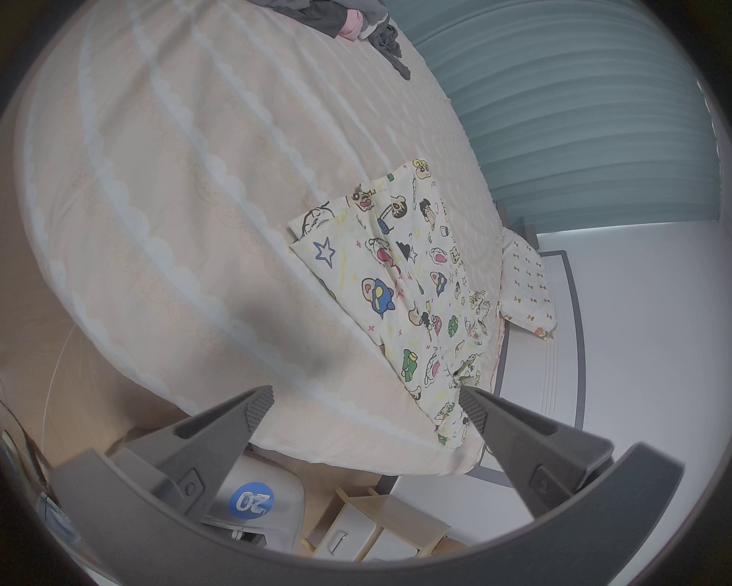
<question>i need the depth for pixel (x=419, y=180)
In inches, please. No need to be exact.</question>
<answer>Approximately 13 in.</answer>
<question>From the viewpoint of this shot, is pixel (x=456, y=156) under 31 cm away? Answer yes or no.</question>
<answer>No.</answer>
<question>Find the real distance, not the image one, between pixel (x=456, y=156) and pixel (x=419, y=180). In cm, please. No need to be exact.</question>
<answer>Approximately 42 cm.</answer>
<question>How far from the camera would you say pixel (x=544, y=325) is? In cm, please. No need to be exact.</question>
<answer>Approximately 80 cm.</answer>
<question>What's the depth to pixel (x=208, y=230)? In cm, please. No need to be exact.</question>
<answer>Approximately 12 cm.</answer>
